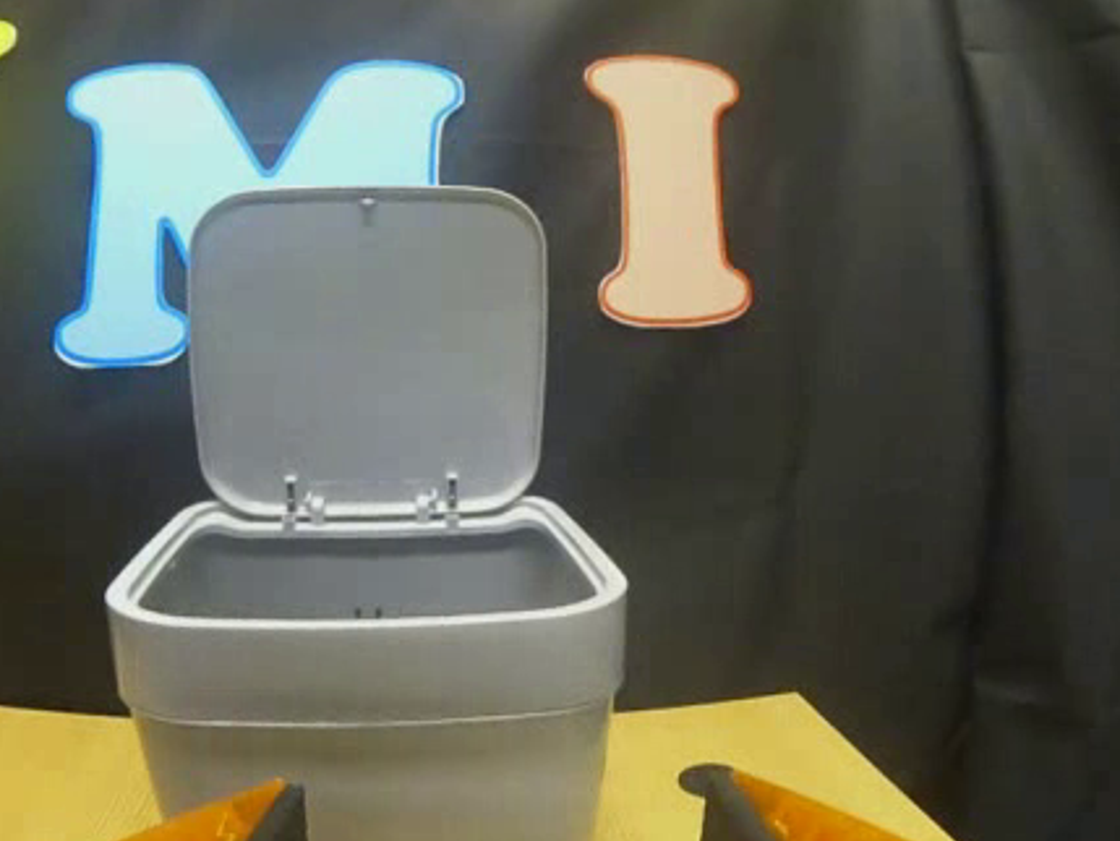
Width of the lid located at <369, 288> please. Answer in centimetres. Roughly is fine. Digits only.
19

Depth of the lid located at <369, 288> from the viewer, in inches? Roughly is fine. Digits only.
17

